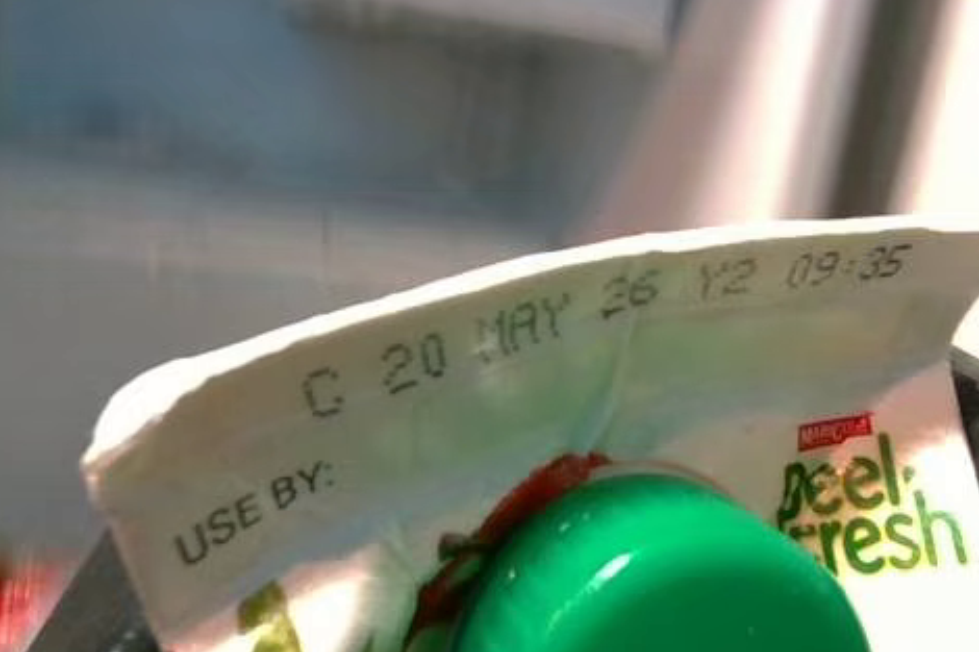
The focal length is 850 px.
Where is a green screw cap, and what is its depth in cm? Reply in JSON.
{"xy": [663, 650], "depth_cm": 5.9}
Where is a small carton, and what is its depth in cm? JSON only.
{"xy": [588, 444], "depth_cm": 6.9}
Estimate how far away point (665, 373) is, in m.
0.071
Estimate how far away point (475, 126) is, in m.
0.534
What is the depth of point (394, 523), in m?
0.062
